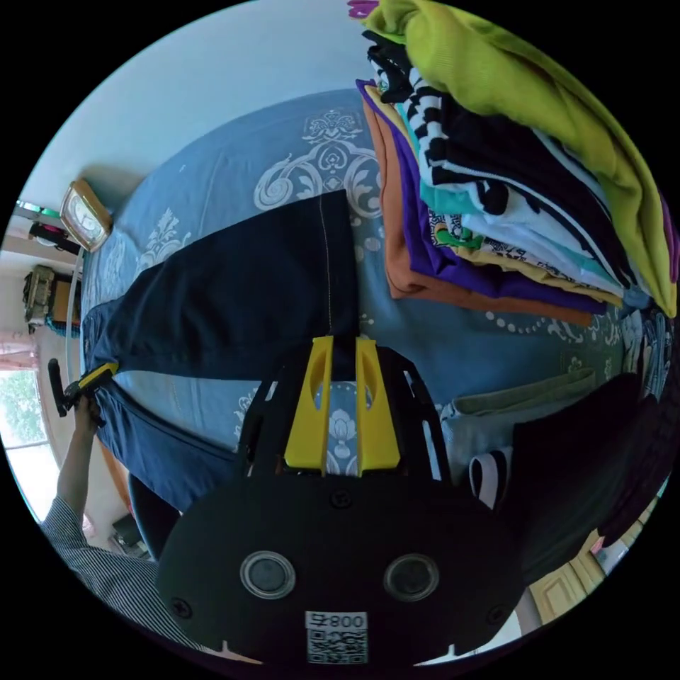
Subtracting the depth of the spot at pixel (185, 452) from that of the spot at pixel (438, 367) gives -6.9 cm.
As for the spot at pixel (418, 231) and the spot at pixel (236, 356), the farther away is the spot at pixel (236, 356).
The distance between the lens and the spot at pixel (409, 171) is 14.9 cm.
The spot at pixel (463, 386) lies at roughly 21.9 cm from the camera.
